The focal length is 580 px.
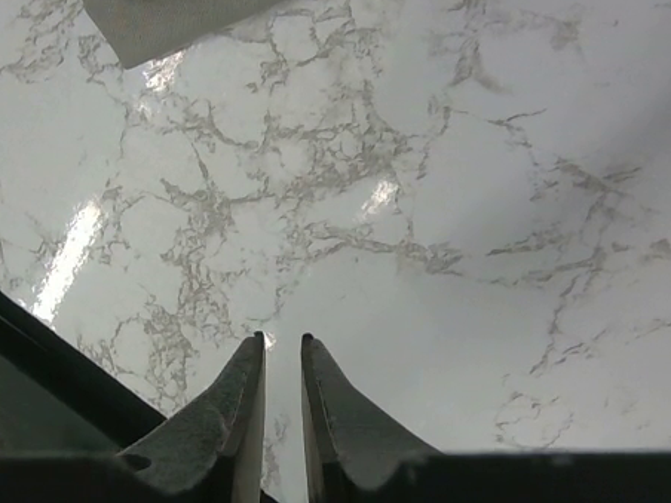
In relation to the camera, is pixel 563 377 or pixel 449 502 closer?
pixel 449 502

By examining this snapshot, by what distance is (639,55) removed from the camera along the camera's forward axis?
178mm

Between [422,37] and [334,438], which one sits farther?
[422,37]

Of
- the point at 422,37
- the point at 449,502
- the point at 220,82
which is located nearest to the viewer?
the point at 449,502

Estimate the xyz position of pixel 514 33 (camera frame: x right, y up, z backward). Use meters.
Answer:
(0.054, 0.066, -0.182)

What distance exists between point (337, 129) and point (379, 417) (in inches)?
5.24

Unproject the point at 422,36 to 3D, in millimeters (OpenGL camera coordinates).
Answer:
(27, 68, -188)

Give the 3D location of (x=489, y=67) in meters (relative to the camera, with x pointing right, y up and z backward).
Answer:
(0.048, 0.058, -0.188)

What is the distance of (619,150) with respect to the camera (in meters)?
0.190

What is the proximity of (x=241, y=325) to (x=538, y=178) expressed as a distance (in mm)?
134

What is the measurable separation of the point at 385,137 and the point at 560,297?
3.37 inches

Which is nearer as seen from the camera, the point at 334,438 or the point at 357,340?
the point at 334,438

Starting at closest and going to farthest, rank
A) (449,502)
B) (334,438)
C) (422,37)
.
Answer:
(449,502) → (334,438) → (422,37)

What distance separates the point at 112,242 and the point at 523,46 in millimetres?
179

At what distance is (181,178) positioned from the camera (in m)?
0.229

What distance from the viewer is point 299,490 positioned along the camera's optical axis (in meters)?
0.288

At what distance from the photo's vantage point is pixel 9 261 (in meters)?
0.269

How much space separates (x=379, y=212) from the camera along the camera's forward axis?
0.710ft

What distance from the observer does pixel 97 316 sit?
270mm

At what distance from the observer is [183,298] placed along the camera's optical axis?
0.833 feet

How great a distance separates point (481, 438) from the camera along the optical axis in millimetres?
249

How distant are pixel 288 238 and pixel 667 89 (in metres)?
0.133

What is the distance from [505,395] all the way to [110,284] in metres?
0.179
